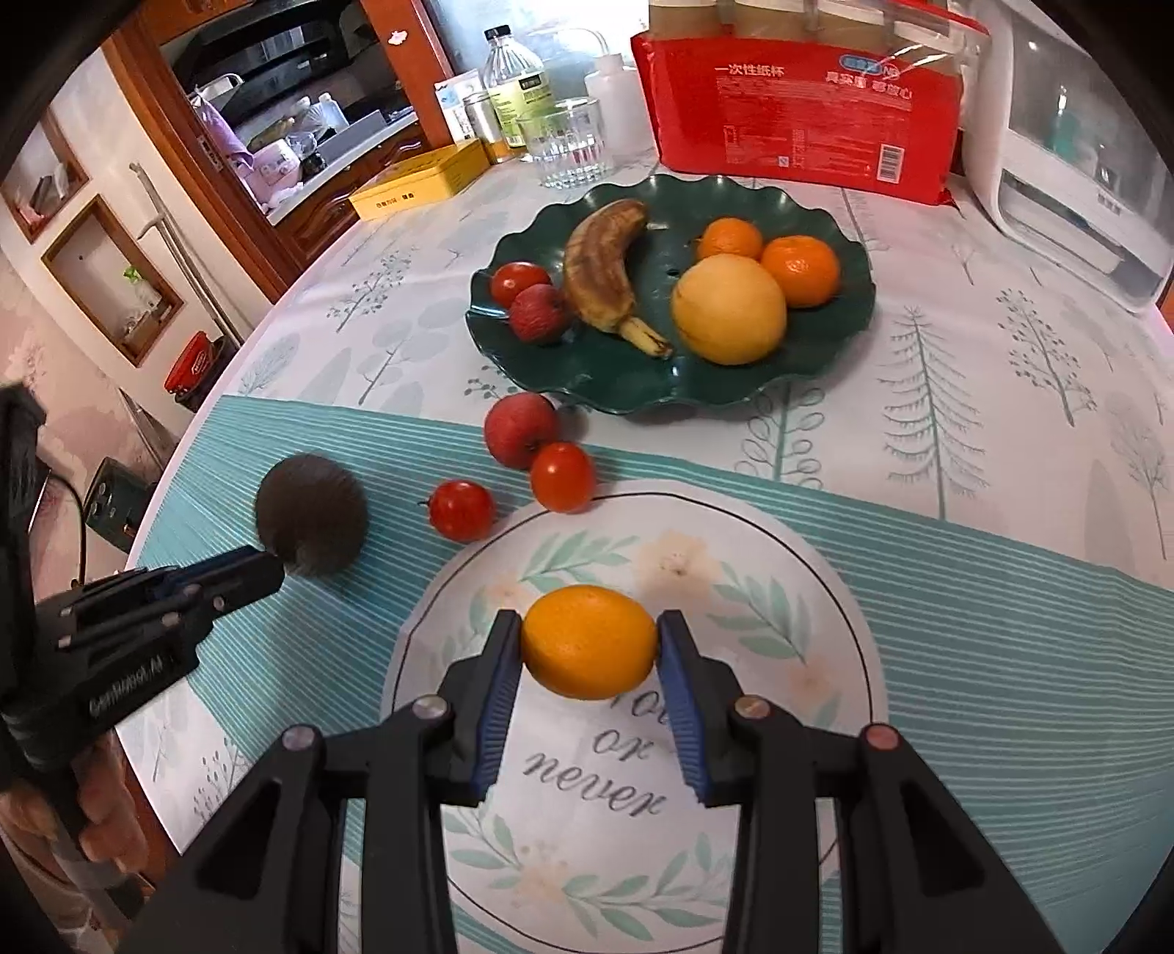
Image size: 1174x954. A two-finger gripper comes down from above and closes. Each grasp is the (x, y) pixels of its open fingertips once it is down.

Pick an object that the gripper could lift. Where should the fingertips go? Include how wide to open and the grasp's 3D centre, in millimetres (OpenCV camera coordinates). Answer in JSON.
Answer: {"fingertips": [[415, 517], [531, 524]], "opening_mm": 62, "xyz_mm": [-54, 7, 196]}

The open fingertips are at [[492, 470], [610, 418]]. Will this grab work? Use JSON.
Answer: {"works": false, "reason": "misses"}

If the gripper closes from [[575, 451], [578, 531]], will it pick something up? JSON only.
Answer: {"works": true}

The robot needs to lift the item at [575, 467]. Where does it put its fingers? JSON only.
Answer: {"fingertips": [[519, 518], [620, 463]]}

